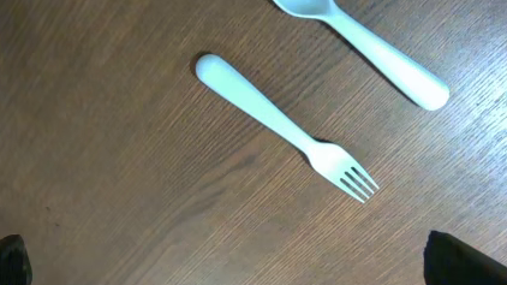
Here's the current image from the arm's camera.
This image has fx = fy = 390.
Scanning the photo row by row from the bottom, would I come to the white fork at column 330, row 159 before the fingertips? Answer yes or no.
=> no
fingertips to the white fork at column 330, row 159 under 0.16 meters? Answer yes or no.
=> no
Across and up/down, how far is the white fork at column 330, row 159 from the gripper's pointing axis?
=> right by 0.085 meters / down by 0.081 meters
